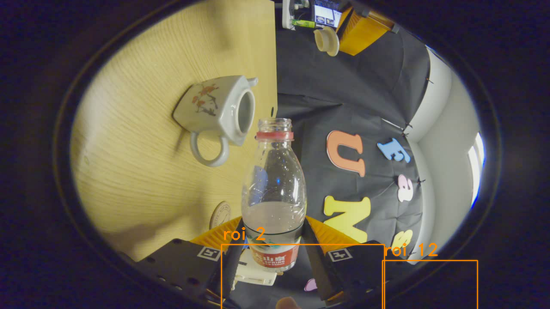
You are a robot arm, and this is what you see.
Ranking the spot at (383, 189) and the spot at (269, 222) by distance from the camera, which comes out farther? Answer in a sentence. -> Between the spot at (383, 189) and the spot at (269, 222), the object deeper in the scene is the spot at (383, 189).
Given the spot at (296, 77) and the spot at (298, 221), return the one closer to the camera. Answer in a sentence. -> In this photo, of the spot at (296, 77) and the spot at (298, 221), the one closer to the camera is the spot at (298, 221).
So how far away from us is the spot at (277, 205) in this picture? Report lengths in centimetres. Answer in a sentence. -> The camera sees the spot at (277, 205) at a depth of 10.6 centimetres.
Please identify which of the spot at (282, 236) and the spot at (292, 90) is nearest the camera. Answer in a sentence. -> Comparing the spot at (282, 236) with the spot at (292, 90), the nearer to the camera is the spot at (282, 236).
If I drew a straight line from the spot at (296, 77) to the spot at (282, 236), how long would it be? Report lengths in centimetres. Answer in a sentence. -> A straight line from the spot at (296, 77) to the spot at (282, 236) would be 90.1 centimetres long.
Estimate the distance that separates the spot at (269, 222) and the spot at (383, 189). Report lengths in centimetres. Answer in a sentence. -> Going straight from the spot at (269, 222) to the spot at (383, 189) covers 87.1 centimetres.
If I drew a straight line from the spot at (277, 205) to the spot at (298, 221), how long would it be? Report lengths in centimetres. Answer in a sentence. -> The Euclidean distance from the spot at (277, 205) to the spot at (298, 221) measures 2.8 centimetres.
